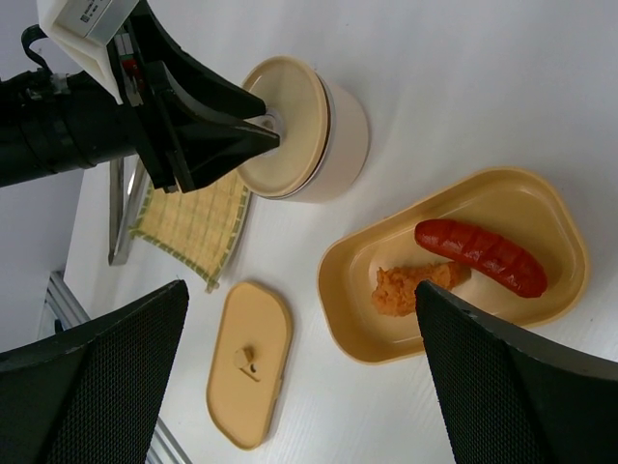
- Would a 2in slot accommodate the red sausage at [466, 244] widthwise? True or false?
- true
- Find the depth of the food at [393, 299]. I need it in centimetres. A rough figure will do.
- 28cm
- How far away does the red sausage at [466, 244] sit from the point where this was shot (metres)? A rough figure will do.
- 0.26m
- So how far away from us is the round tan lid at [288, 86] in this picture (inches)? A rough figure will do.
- 12in
